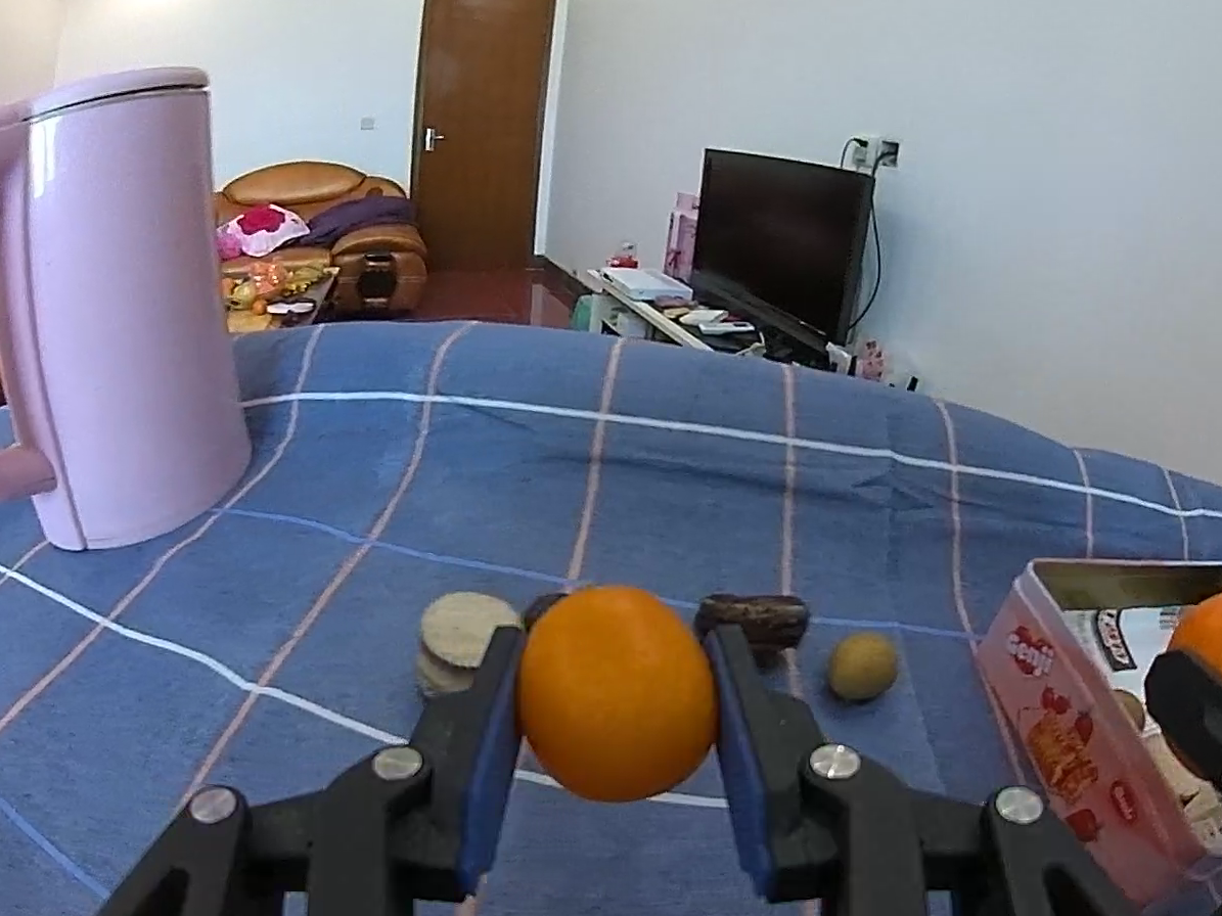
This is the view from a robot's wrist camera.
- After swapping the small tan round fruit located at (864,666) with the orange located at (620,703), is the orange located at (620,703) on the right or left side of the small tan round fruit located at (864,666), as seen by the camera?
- right
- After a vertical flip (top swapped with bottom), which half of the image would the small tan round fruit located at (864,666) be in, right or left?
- right
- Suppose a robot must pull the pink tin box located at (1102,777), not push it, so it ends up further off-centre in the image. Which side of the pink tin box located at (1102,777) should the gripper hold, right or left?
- right
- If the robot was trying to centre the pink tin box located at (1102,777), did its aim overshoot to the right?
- no
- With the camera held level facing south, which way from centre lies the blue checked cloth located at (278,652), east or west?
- east
